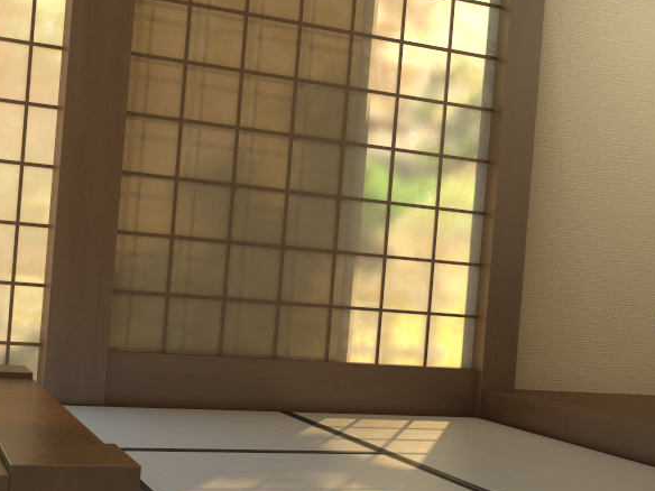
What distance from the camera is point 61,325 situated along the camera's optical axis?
13.0 feet

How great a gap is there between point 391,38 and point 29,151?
173 cm

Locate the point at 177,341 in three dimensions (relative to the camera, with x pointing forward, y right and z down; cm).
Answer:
(424, -64, 41)

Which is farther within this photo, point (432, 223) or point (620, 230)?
point (620, 230)

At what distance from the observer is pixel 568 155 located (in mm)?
5041

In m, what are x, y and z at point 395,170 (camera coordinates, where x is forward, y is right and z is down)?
(4.67, 0.31, -0.35)

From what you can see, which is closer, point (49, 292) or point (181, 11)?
point (49, 292)

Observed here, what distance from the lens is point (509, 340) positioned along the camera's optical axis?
4.81 meters

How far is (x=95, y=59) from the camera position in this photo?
402 centimetres

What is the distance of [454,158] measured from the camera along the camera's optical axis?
15.7ft

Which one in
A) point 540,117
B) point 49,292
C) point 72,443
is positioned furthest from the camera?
point 540,117

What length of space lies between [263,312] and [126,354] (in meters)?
0.65

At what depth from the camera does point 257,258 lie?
439 centimetres

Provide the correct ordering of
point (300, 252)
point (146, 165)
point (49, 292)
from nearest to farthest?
1. point (49, 292)
2. point (146, 165)
3. point (300, 252)

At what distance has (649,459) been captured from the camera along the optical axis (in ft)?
12.2

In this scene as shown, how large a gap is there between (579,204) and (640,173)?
1.37 feet

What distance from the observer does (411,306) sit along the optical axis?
15.4 ft

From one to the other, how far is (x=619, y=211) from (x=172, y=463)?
10.2 feet

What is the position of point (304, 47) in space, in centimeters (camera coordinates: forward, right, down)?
(449, -10, -88)

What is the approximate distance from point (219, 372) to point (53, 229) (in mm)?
933

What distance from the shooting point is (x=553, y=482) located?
3110mm

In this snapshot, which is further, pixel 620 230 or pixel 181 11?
pixel 620 230

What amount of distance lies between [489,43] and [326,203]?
116 centimetres
